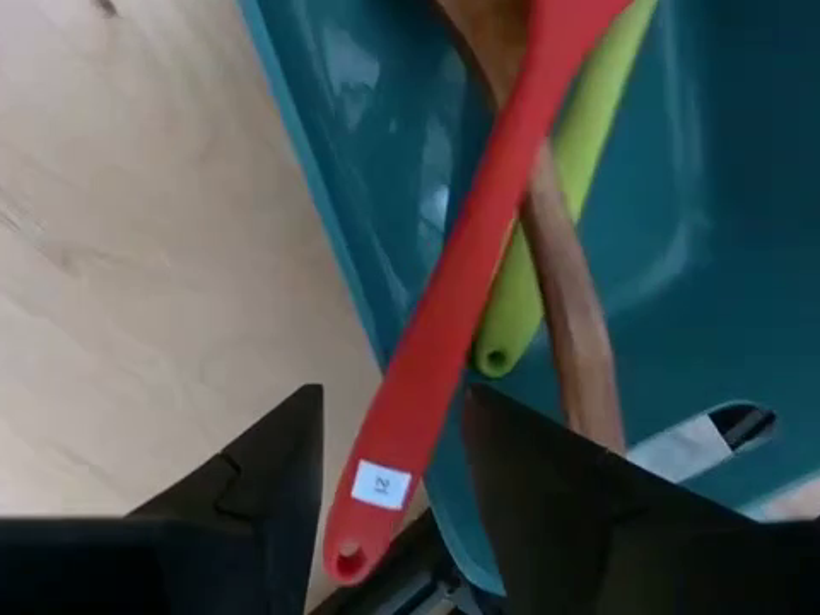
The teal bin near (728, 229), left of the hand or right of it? Right
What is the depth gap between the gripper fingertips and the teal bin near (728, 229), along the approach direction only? 88 millimeters
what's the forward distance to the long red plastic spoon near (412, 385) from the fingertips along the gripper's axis 11 millimeters
